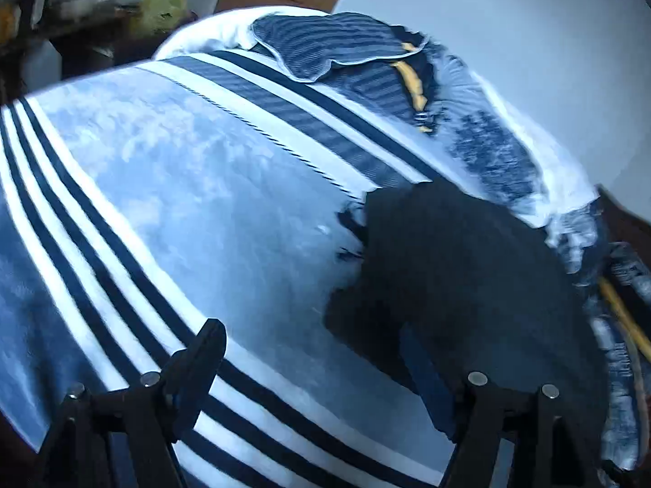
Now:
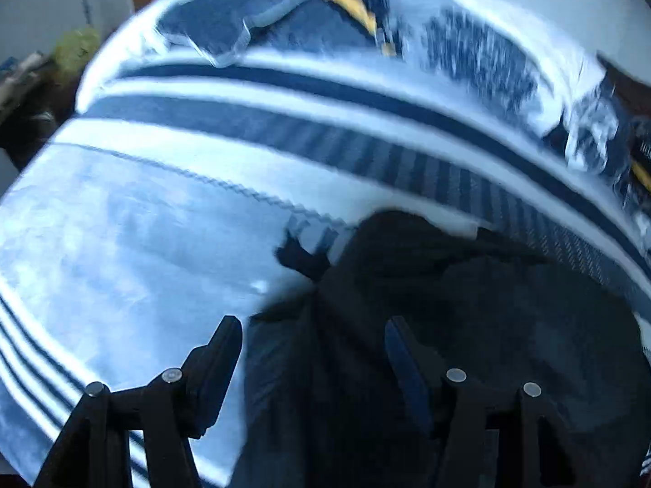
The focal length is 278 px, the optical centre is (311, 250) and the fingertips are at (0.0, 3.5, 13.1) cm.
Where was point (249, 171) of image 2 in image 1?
[317, 158]
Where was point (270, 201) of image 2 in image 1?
[333, 182]
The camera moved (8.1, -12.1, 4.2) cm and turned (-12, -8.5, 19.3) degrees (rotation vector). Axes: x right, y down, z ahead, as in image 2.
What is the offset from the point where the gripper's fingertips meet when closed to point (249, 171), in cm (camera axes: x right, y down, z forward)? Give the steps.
In image 1: (317, 158)
Lens distortion: small
Corrected for the turn = (317, 158) rotated by (12, 8.5, -19.3) degrees = (316, 84)
Shift in y = 84 - 171 = -87 px
Pixels from centre = 84 - 250 = -166 px
Depth = (focal length * move down - pixels from centre * move ahead) / shift = (278 * (-12.1) - (-166) * 4.2) / (-87) = (-3363.8 - (-697.2)) / (-87) = -2666.6 / (-87) = 30.7 cm
Right of the camera ≈ -7.2 cm
Down from the camera ≈ -9.0 cm
From the fingertips = (right, down, depth) - fingertips = (-7.2, -9.0, 30.7) - (0.0, 3.5, 13.1) = (-7.2, -12.5, 17.6) cm
Between the fingers? no
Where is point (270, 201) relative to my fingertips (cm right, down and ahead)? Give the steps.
In image 1: (333, 182)
Lens distortion: small
Corrected for the turn = (333, 182) rotated by (12, 8.5, -19.3) degrees = (341, 104)
Shift in y = 104 - 201 = -97 px
Pixels from centre = 104 - 250 = -146 px
Depth = (focal length * move down - pixels from centre * move ahead) / shift = (278 * (-12.1) - (-146) * 4.2) / (-97) = (-3363.8 - (-613.2)) / (-97) = -2750.6 / (-97) = 28.4 cm
Right of the camera = (x - centre x) * depth / focal length = (270 - 311) * 28.4 / 278 = -4.2 cm
Down from the camera = (y - centre y) * depth / focal length = (201 - 250) * 28.4 / 278 = -5.0 cm
From the fingertips = (right, down, depth) - fingertips = (-4.2, -5.0, 28.4) - (0.0, 3.5, 13.1) = (-4.2, -8.5, 15.3) cm
Between the fingers? no
